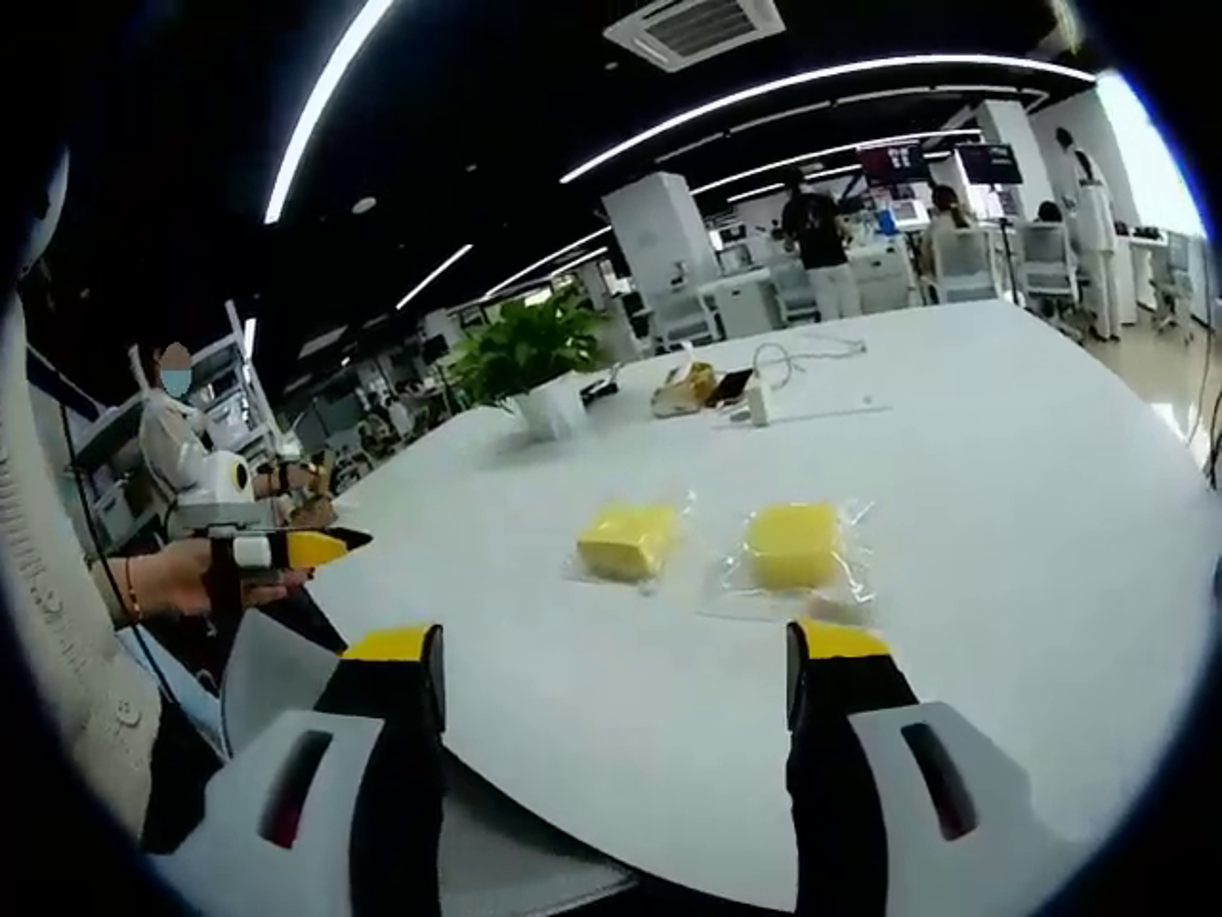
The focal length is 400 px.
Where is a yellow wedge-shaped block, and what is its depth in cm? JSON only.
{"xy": [625, 545], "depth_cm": 38.4}
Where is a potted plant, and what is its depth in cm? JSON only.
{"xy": [524, 358], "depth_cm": 77.6}
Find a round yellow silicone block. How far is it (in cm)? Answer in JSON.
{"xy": [791, 535], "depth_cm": 30.1}
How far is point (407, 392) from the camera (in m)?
5.39
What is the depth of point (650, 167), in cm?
454.2
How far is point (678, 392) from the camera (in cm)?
74.1
